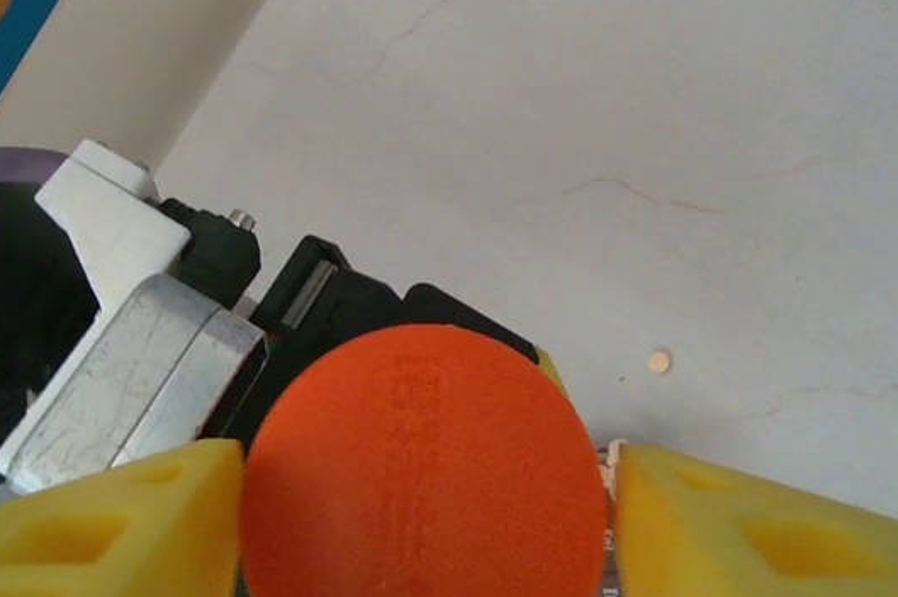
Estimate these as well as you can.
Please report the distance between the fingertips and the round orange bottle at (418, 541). 1.3 cm.
